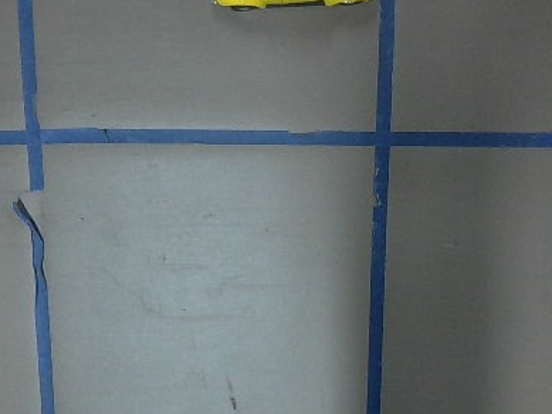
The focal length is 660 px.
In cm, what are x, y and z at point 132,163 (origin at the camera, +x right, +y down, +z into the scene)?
(-10.0, -3.0, 46.3)

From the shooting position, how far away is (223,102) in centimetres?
45.4

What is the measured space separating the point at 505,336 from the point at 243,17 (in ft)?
0.950

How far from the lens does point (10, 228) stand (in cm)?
47.4

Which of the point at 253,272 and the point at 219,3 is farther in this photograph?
the point at 253,272

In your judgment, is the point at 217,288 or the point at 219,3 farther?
the point at 217,288

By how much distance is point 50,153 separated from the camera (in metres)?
0.465

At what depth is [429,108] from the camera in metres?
0.447

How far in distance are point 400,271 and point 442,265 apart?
2.9cm

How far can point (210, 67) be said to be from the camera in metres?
0.451

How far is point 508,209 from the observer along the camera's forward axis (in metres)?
0.454

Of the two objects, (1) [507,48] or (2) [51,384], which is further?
(2) [51,384]

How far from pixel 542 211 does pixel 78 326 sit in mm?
341

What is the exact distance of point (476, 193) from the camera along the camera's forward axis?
45.3 centimetres

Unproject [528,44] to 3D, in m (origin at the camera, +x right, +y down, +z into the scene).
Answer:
(0.168, -0.108, 0.438)

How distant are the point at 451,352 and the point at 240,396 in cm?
15.8

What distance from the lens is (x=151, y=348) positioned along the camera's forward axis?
48.2 centimetres

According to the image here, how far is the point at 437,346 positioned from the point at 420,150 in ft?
0.465

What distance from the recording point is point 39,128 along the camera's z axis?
463 millimetres

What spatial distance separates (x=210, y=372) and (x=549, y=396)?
24.8 centimetres

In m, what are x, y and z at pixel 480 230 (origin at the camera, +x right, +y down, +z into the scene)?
(0.143, 0.016, 0.457)
